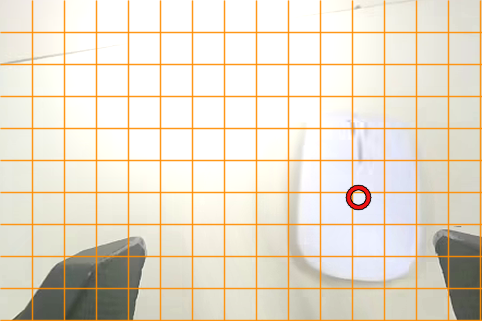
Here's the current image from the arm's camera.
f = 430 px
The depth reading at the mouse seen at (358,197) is 20.1 cm.
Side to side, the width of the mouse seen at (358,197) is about 5.6 cm.
